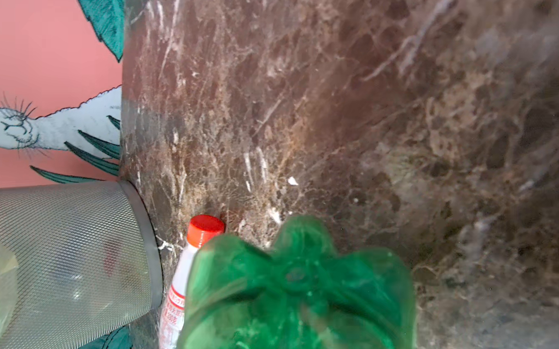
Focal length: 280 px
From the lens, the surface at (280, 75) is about 178 millimeters away.
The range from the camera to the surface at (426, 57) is 115 millimeters.
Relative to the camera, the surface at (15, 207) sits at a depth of 340 millimeters.
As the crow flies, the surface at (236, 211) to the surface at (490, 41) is 189 millimeters.
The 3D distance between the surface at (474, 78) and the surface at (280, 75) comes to 106 millimeters.
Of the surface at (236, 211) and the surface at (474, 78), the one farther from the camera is the surface at (236, 211).
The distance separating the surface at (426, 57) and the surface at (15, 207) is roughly 441 millimeters.
